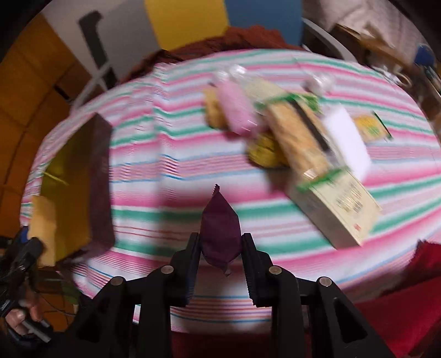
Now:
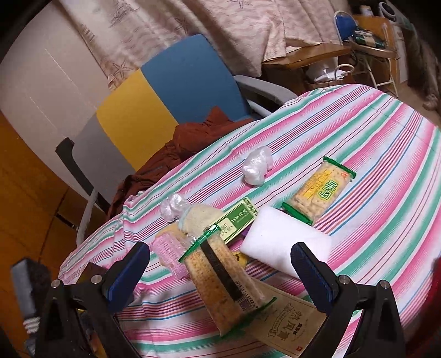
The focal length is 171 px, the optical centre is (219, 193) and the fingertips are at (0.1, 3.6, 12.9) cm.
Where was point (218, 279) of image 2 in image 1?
[306, 131]
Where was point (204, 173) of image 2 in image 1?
[262, 65]
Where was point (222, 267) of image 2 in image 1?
[310, 123]
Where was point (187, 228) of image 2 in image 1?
[250, 92]
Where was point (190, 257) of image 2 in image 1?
[276, 104]
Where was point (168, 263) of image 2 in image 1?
[231, 109]
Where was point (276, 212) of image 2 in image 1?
[347, 115]
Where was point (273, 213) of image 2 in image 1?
[345, 113]
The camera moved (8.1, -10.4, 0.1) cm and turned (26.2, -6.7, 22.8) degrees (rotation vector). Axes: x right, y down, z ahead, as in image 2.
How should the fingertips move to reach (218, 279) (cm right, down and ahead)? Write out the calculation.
In image 1: (306, 131)
Lens distortion: too large to triangulate
Depth by eye ≈ 14.4 cm
Right of the camera ≈ -0.2 cm
Down from the camera ≈ 8.1 cm
Offset = (right, down, depth) - fingertips = (-0.2, 8.1, 14.4) - (0.1, 3.6, 12.9) = (-0.3, 4.5, 1.5) cm
Between the fingers? no
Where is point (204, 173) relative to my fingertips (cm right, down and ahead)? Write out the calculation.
In image 1: (262, 65)
Lens distortion: large, but it mostly cancels out here
Without the rotation = (262, 65) rotated by (-26.2, 6.7, -22.8) degrees = (243, 150)
Shift in x = 243 - 204 = 39 px
Pixels from centre = 243 - 219 = 24 px
Depth = (focal length * move right - pixels from centre * move ahead) / shift = (171 * 8.1 - 24 * 0.1) / 39 = (1385.1 - 2.4) / 39 = 1382.7 / 39 = 35.5 cm
Right of the camera ≈ -3.3 cm
Down from the camera ≈ -4.2 cm
Offset = (right, down, depth) - fingertips = (-3.3, -4.2, 35.5) - (0.1, 3.6, 12.9) = (-3.4, -7.8, 22.6) cm
Between the fingers? no
